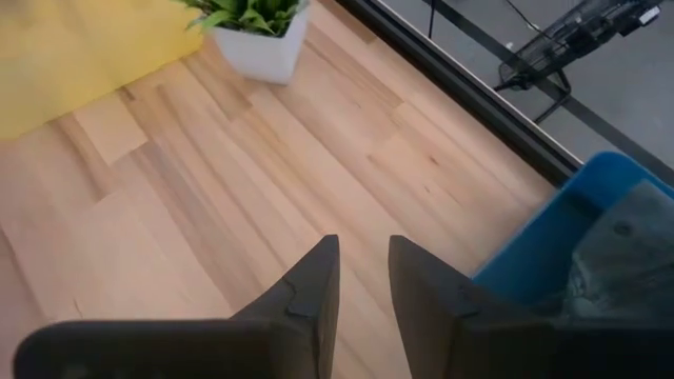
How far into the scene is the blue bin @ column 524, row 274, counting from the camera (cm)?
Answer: 26.2 centimeters.
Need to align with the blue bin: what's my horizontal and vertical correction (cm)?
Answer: 13.6 centimeters to the right, then 9.6 centimeters down.
